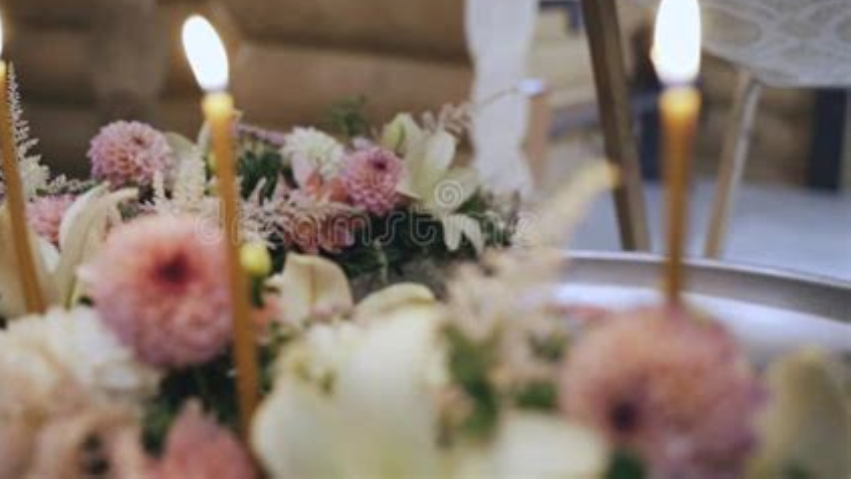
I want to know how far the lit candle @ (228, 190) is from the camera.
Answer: I'd say 52.0 centimetres.
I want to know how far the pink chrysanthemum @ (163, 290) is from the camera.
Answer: I'd say 52.2 centimetres.
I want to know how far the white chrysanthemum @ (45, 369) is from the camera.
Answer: I'd say 53.7 centimetres.
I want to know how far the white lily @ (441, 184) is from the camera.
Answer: I'd say 84.8 centimetres.
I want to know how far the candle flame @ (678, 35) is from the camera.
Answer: I'd say 50.5 centimetres.
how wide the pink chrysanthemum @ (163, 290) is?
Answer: Approximately 5.0 centimetres.
